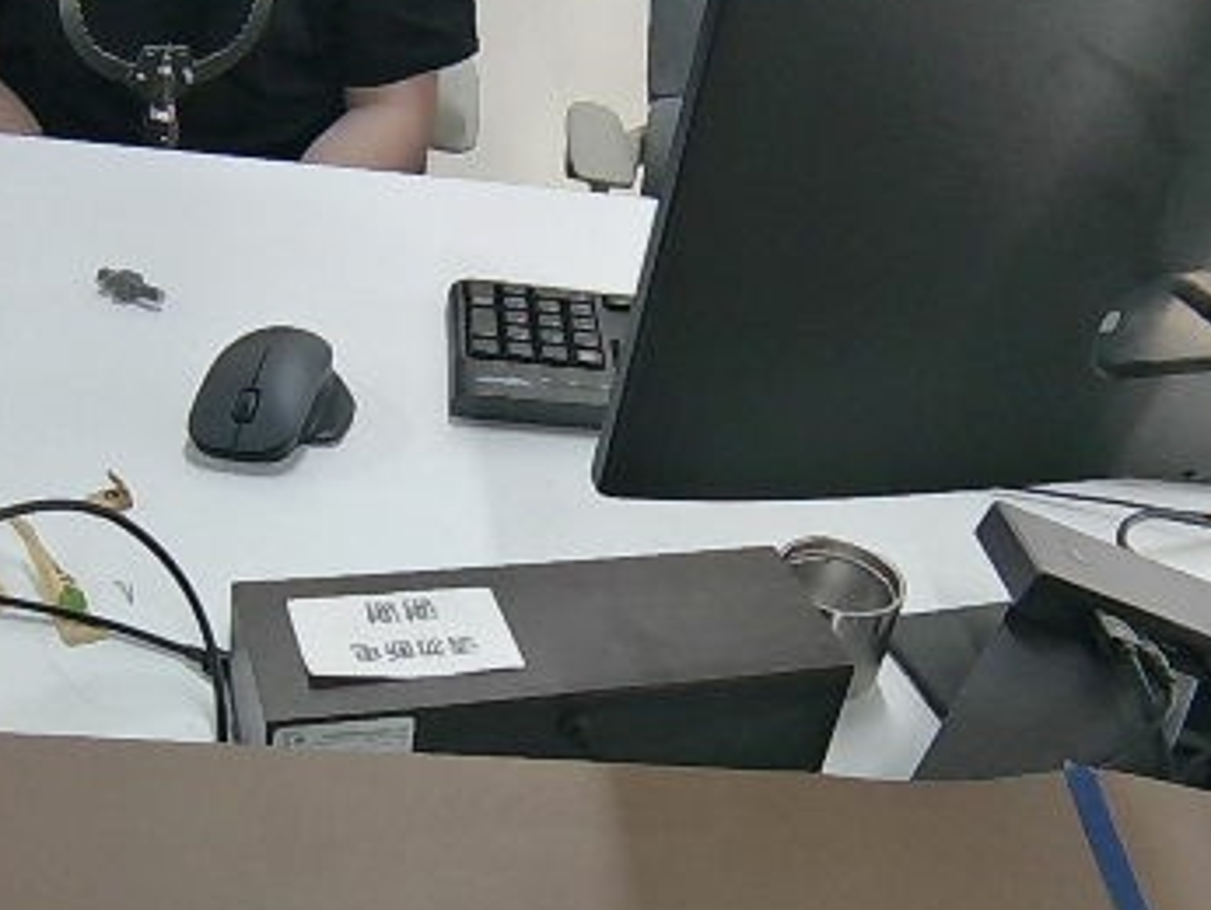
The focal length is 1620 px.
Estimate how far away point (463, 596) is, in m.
0.621
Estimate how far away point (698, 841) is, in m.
0.480
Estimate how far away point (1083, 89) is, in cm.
49.6
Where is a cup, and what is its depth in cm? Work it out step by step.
Pixel: (855, 586)
Endpoints: (828, 537), (885, 661)
Size in pixels = √((885 − 828)² + (661 − 537)²) = 136 px
Physical size ≈ 6.0 cm
Distance from the camera = focal length × physical size / size in pixels = 1620 × 6.0 / 136 = 71.5 cm
